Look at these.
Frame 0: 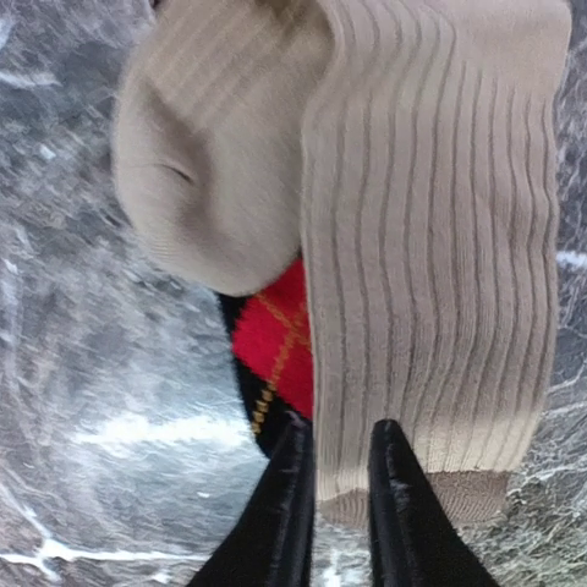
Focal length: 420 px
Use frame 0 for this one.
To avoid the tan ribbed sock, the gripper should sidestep left.
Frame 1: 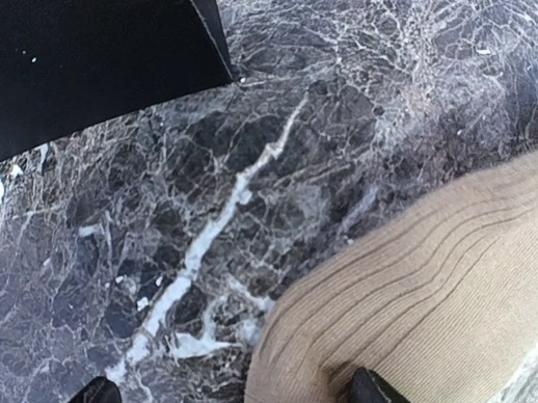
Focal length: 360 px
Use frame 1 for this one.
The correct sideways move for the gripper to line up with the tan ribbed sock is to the right.
